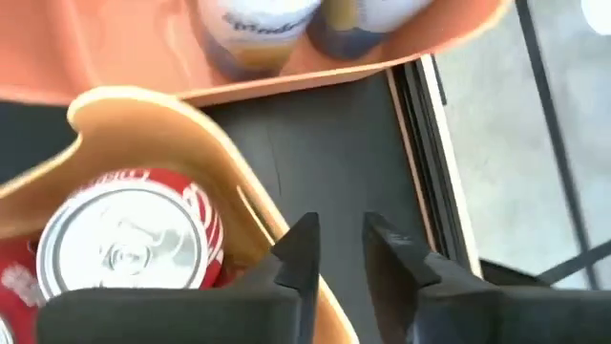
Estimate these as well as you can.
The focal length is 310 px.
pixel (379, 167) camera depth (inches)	10.9
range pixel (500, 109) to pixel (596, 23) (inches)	31.4
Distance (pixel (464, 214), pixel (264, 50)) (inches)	8.5
